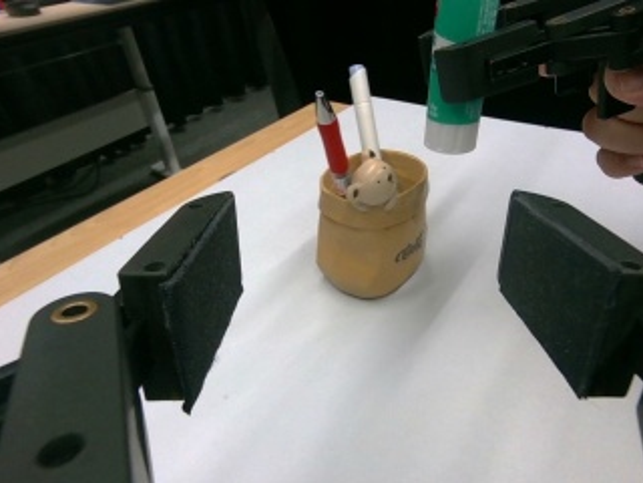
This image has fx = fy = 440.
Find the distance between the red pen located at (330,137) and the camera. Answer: 23.4 cm from the camera.
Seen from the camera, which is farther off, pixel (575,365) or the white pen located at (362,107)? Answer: the white pen located at (362,107)
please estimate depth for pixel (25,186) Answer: Depth: 194.3 cm.
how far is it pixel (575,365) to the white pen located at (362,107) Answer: I'd say 25.3 cm.
